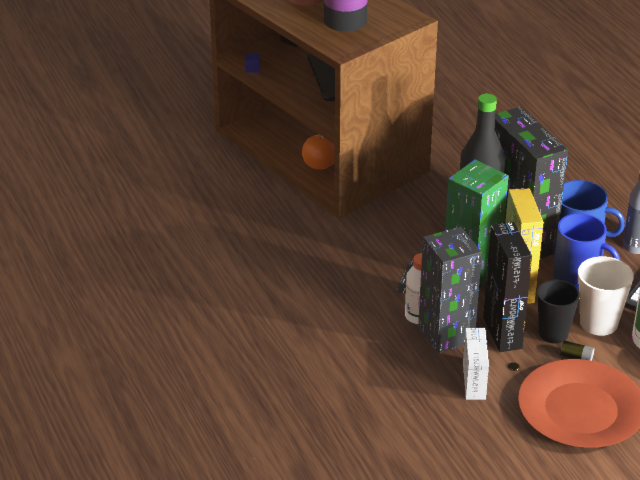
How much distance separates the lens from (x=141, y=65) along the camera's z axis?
3324 mm

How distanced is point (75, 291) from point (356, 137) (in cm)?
55.7

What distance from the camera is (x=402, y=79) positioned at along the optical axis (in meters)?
2.845

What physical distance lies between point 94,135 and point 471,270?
92.0 centimetres

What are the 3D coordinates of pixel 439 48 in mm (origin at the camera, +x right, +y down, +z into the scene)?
(250, -400, 3378)

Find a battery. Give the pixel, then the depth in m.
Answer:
(576, 351), 2.607 m

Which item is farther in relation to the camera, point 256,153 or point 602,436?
point 256,153

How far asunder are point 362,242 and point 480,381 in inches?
17.27

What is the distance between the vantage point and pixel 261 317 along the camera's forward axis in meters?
2.705

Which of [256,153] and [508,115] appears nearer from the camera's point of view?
[508,115]

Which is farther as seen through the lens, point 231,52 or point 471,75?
point 471,75

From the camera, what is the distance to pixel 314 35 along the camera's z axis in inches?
109.91

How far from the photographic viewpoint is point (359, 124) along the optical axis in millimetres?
2826

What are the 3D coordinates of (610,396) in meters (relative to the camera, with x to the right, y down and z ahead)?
(0.459, 0.247, 2.551)

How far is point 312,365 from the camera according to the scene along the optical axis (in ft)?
8.570

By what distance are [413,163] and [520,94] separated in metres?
0.374

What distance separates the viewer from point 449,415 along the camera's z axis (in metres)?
2.522

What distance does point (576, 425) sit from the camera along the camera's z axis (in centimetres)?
250.0
